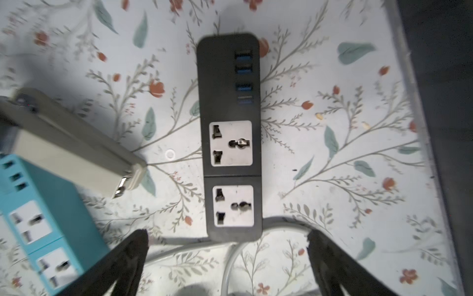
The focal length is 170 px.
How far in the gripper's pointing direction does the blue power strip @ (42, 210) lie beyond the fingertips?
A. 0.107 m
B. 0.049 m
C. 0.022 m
B
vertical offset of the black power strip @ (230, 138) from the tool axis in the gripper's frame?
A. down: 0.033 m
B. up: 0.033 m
B
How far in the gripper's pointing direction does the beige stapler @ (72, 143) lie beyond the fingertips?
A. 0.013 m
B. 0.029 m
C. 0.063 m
C
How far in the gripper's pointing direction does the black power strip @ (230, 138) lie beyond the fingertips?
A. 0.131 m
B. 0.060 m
B
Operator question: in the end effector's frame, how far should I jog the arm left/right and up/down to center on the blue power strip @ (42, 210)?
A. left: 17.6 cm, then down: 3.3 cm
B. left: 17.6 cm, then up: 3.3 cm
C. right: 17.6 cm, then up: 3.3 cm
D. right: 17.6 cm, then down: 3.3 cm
A
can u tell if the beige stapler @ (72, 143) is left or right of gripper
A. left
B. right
A
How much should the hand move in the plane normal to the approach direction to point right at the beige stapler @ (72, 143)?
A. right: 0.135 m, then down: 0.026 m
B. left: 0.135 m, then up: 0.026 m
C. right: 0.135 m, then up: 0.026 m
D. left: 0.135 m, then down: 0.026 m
B
